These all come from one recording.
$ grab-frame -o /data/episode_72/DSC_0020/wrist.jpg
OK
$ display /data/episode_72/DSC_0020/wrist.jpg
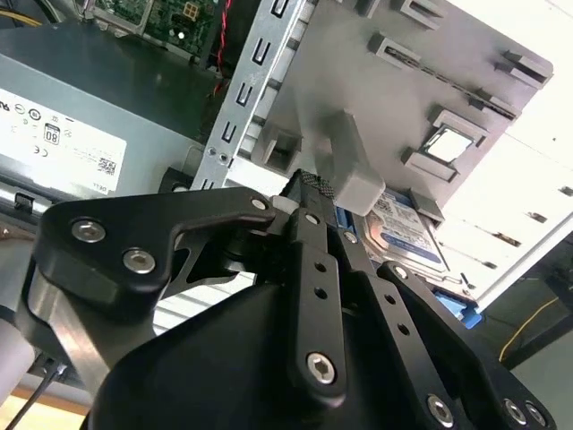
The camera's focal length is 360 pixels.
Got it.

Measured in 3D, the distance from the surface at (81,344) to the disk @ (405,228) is 29cm.
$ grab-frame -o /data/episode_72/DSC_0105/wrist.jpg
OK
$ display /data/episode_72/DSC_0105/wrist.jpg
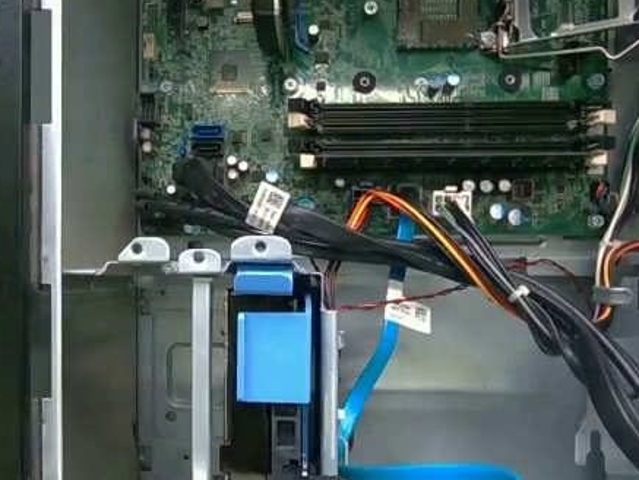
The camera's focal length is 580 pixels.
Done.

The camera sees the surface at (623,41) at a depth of 30cm.
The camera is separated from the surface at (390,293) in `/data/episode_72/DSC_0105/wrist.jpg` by 26cm.
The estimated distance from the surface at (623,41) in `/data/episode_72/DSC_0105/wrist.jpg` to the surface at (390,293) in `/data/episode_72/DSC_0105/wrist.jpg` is 17cm.
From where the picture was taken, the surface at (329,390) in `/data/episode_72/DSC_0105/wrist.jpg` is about 18cm away.
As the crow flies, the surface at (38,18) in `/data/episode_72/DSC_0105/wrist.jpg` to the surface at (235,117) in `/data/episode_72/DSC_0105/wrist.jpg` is 16cm.
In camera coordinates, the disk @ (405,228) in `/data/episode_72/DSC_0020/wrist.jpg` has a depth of 32cm.
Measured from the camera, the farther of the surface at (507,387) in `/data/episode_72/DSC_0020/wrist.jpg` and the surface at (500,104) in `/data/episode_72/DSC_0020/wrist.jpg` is the surface at (500,104) in `/data/episode_72/DSC_0020/wrist.jpg`.
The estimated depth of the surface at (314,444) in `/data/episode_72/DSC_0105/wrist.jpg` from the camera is 18cm.
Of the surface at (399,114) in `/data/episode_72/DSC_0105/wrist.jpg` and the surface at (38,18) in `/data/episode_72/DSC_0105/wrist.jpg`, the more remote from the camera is the surface at (399,114) in `/data/episode_72/DSC_0105/wrist.jpg`.
